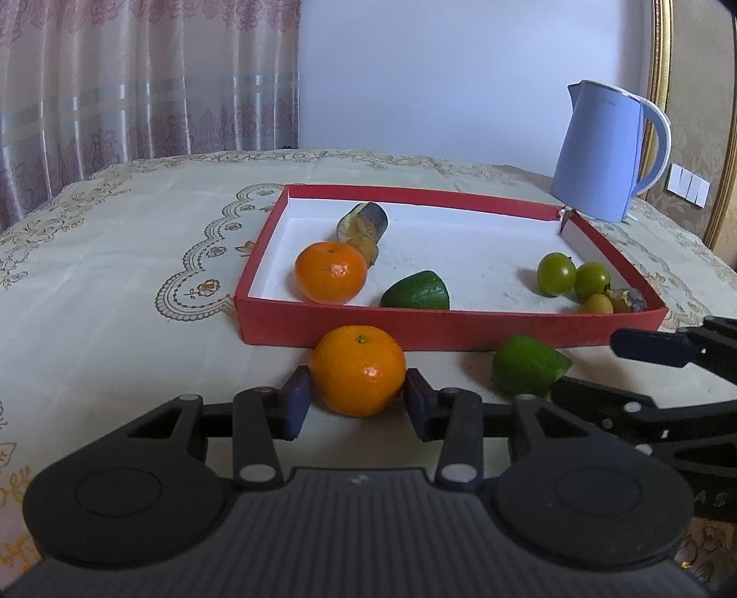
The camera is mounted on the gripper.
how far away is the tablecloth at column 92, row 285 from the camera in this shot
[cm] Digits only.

21.7

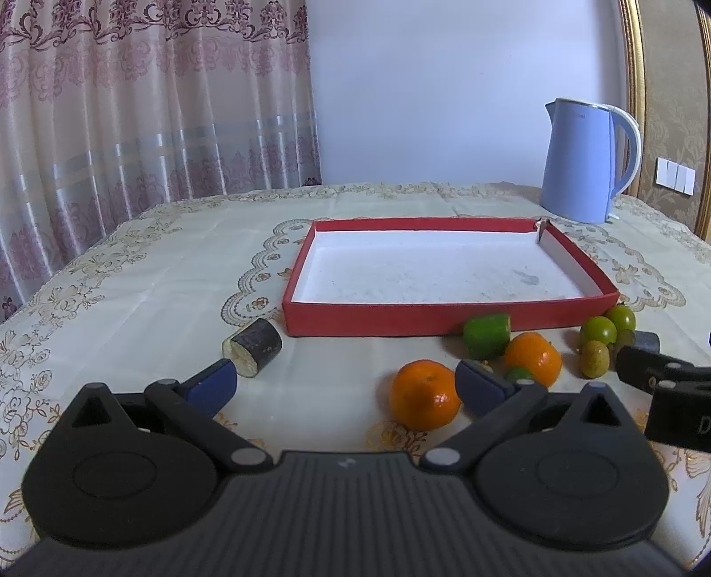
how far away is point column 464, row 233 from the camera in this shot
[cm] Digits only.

40.3

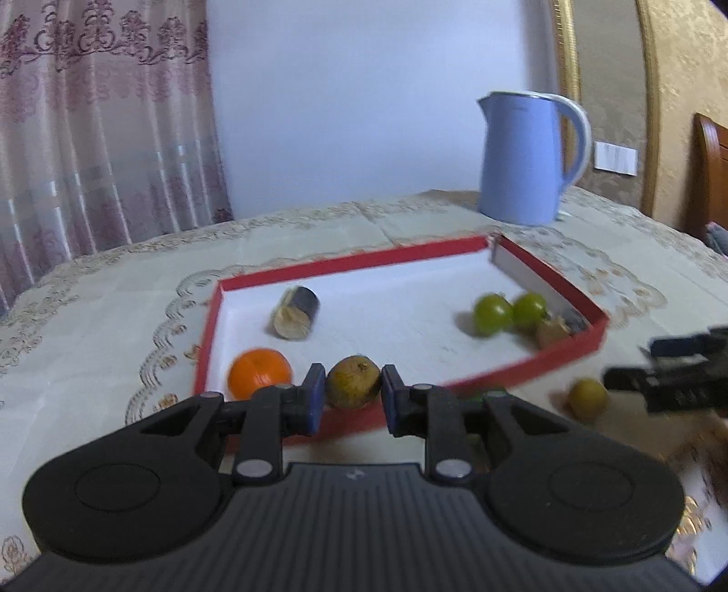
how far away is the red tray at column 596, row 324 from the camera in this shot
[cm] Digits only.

21.1

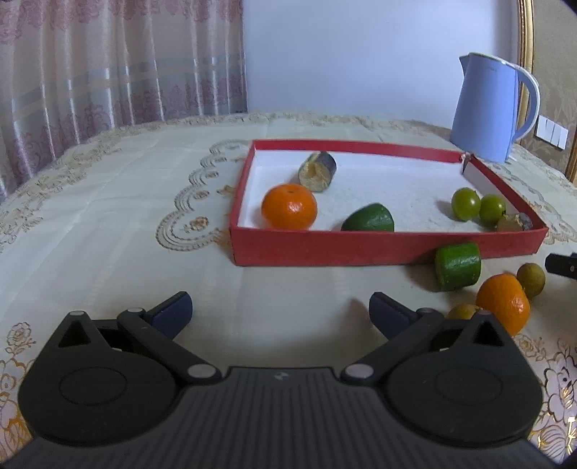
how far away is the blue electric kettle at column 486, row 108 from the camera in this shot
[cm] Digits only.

38.5

